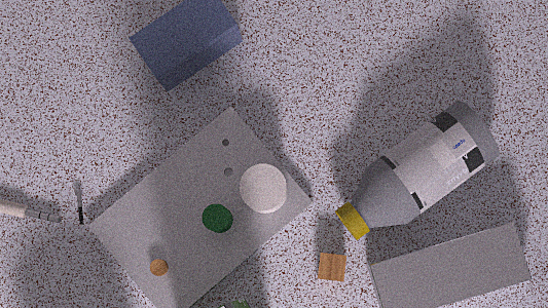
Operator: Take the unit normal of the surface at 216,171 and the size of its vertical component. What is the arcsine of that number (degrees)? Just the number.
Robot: 90
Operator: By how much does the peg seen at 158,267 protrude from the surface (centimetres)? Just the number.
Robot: 0.9
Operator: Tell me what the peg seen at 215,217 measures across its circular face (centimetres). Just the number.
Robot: 2.2
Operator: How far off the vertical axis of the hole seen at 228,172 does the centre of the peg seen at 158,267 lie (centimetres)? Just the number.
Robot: 9.7
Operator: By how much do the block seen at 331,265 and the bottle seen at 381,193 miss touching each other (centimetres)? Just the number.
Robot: 1.5
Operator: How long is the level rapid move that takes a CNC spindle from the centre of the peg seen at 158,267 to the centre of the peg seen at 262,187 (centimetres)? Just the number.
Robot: 10.8
